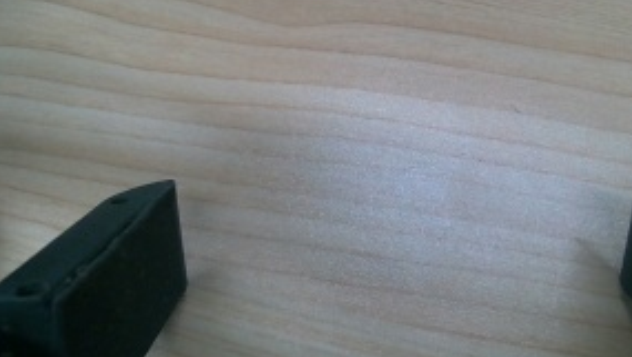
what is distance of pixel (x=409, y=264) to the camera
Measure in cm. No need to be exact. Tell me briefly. From the viewpoint of this photo, pixel (x=409, y=264) is 13 cm away.
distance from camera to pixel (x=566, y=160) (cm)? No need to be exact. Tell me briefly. The camera is separated from pixel (x=566, y=160) by 13 cm.
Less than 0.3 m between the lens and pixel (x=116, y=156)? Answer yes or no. Yes
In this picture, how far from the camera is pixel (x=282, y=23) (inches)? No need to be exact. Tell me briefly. Pixel (x=282, y=23) is at a depth of 6 in.
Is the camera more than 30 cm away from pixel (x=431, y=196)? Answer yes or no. No
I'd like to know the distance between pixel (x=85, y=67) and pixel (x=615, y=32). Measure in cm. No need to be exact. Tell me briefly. Pixel (x=615, y=32) lies at a distance from pixel (x=85, y=67) of about 17 cm.
